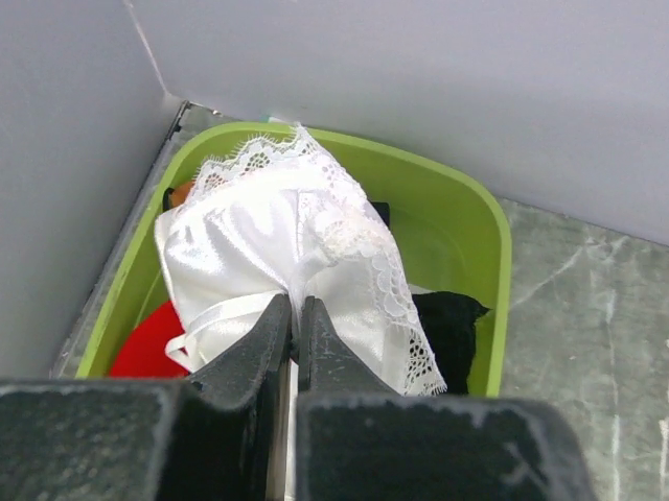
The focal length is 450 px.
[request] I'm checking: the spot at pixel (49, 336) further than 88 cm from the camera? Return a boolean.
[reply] false
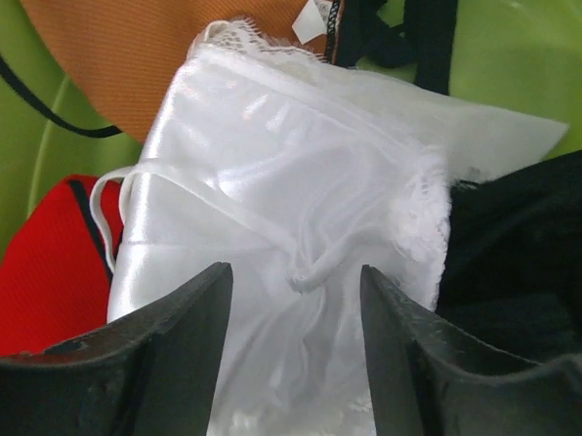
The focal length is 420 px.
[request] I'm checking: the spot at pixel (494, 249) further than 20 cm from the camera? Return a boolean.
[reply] false
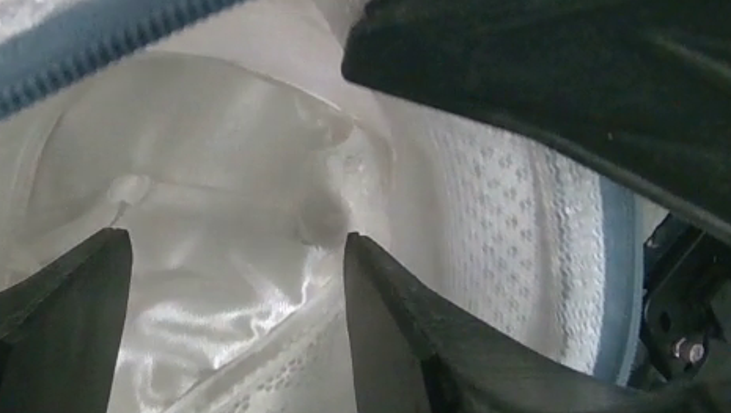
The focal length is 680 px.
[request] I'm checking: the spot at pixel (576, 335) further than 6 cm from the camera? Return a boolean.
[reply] true
